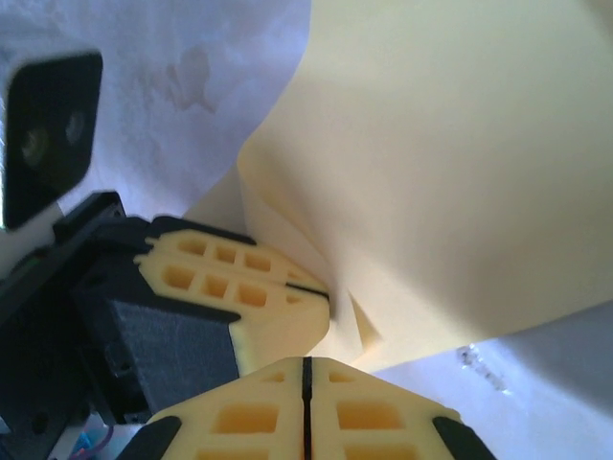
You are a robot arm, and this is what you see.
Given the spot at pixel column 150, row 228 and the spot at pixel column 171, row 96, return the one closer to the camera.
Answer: the spot at pixel column 150, row 228
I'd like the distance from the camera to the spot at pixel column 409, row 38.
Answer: ~3.7 inches
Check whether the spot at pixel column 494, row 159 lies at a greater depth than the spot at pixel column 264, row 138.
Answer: no
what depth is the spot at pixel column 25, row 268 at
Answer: ~4.6 inches
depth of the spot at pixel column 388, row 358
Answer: ~4.9 inches
